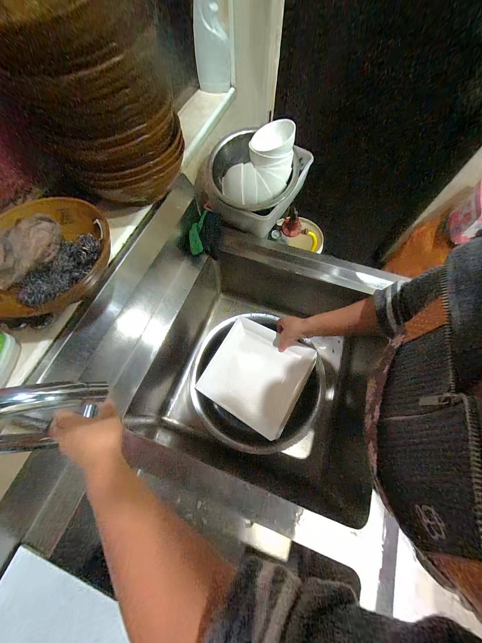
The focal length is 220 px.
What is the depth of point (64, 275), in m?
0.347
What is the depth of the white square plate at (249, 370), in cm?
59.2
